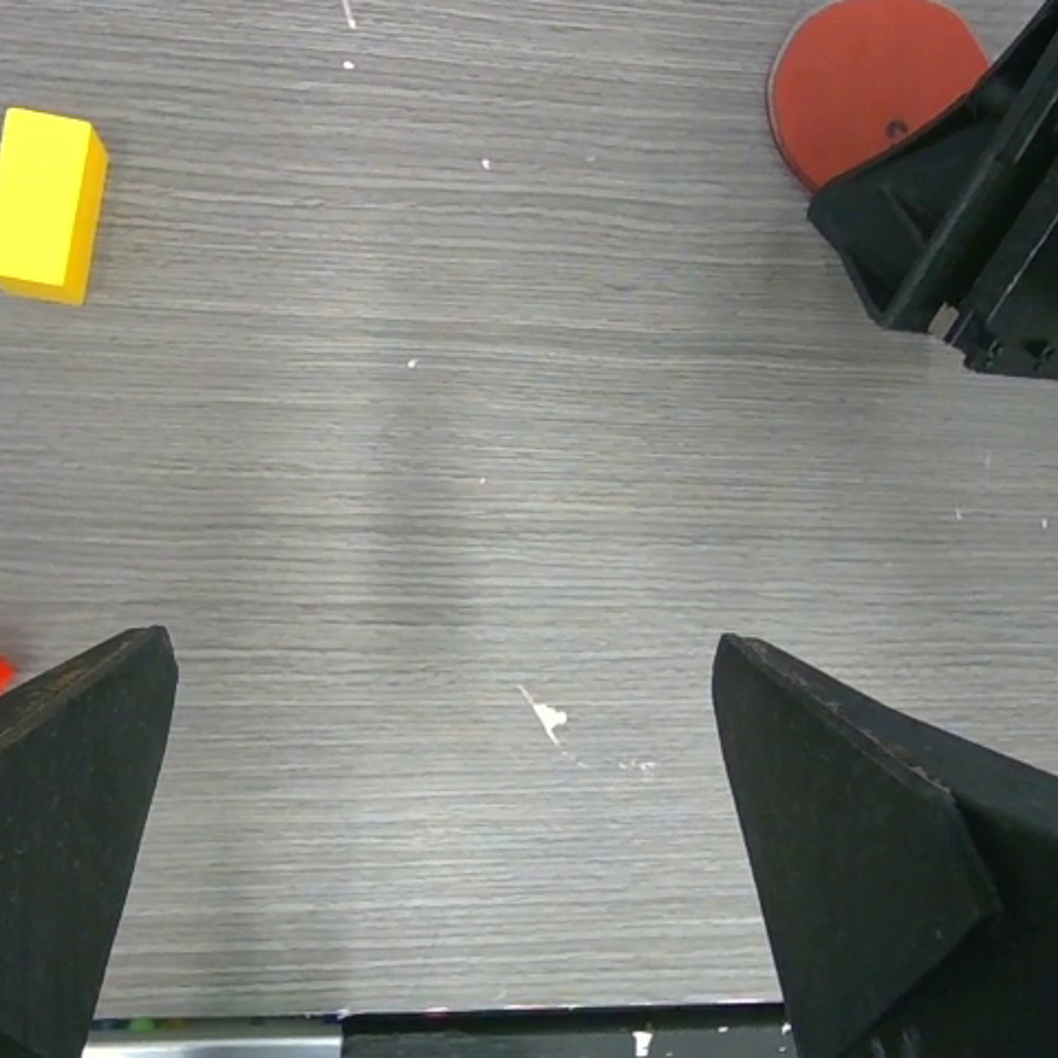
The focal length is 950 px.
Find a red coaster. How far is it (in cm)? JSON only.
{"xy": [882, 60], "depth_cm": 33.9}
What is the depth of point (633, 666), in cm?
32.8
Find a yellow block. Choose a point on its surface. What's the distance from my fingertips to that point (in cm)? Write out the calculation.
Where the fingertips would meet: pixel (437, 649), depth: about 14.9 cm
Yellow block: pixel (51, 155), depth: about 28.1 cm
Forward = object depth - fingertip depth = 28.1 - 14.9 = 13.2 cm
Right of the fingertips: about -11.7 cm
Down from the fingertips: about -13.0 cm
Distance = sqrt(forward^2 + right^2 + down^2) = sqrt(13.2^2 + (-11.7)^2 + (-13.0)^2) = 21.9 cm
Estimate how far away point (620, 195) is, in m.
0.33
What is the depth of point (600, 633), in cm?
32.6
